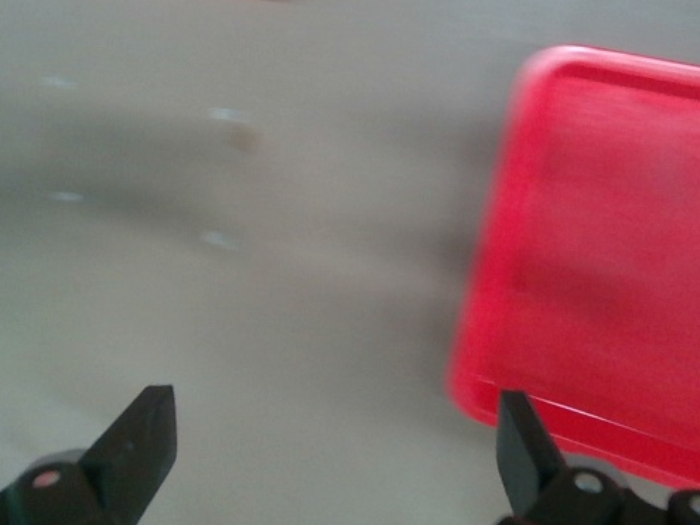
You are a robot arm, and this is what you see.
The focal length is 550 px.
is the gripper right of the red tray at pixel (649, 287)
Reply YES or NO.
NO
